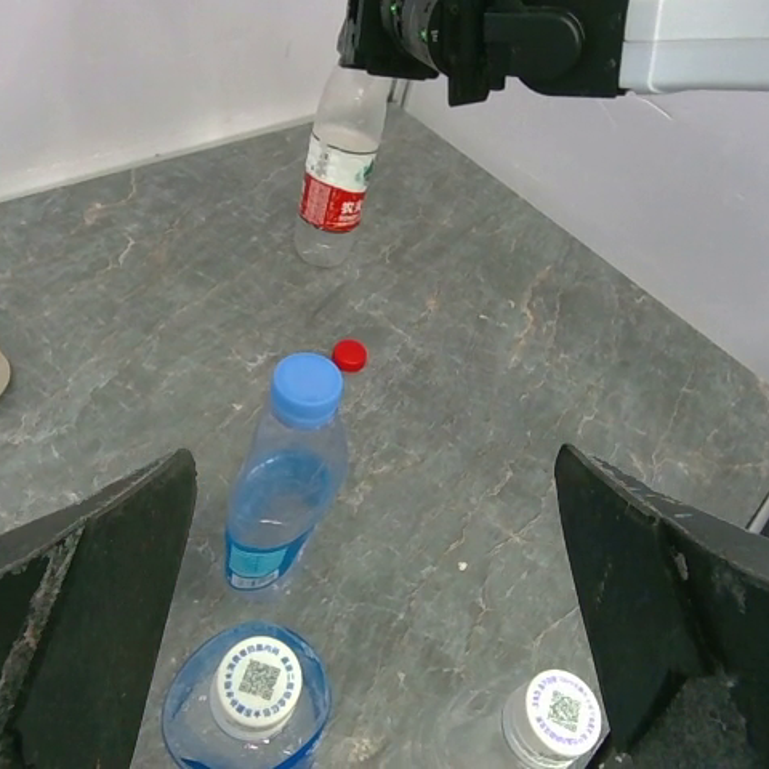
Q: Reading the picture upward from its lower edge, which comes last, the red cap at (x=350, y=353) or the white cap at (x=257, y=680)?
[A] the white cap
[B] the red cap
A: B
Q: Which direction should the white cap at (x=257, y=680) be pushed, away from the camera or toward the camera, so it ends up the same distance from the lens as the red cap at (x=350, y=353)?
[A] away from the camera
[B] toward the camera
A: A
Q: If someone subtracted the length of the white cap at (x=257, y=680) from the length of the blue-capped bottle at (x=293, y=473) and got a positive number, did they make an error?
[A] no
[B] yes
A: A
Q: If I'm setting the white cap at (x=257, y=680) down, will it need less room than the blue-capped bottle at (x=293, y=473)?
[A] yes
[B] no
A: A
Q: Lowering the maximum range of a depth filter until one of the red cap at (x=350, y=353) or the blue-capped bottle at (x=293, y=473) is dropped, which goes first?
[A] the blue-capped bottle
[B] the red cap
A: B
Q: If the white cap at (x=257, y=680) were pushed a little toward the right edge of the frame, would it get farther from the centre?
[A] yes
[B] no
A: B
